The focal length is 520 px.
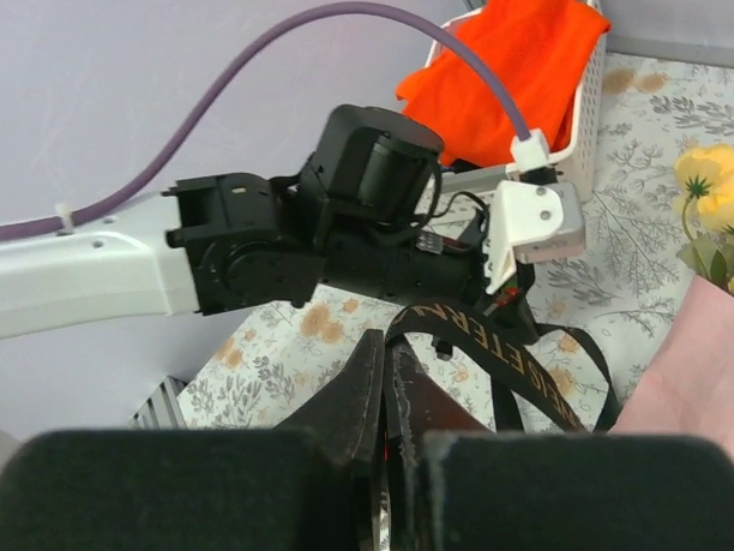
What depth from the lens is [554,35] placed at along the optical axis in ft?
1.711

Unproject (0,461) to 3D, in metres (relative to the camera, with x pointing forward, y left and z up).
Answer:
(0.358, 0.249, -0.126)

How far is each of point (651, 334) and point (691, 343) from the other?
8.3 cm

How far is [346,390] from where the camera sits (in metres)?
0.098

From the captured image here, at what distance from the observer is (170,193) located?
0.306 m

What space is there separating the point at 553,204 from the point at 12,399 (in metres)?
0.724

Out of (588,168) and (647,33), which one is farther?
(647,33)

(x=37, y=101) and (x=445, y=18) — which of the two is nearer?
(x=37, y=101)

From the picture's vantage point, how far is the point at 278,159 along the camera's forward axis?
28.47 inches

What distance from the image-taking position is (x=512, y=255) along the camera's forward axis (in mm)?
309

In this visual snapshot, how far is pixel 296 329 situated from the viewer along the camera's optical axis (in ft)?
2.209

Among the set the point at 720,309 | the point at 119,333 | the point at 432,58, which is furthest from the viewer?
the point at 119,333

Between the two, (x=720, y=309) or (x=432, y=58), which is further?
(x=432, y=58)

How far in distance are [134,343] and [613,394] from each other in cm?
62.5

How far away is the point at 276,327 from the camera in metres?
0.700

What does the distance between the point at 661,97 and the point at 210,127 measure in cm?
52.1

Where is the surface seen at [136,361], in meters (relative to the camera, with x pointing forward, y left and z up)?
(0.756, 0.331, -0.124)

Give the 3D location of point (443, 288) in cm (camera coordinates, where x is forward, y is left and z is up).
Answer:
(35.0, -5.2, -0.9)

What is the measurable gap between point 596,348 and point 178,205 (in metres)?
0.342

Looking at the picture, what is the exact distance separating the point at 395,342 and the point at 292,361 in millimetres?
530

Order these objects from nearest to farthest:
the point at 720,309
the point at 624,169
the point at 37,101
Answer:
the point at 720,309 < the point at 624,169 < the point at 37,101

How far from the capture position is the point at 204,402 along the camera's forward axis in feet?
2.313

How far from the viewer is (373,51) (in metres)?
0.722
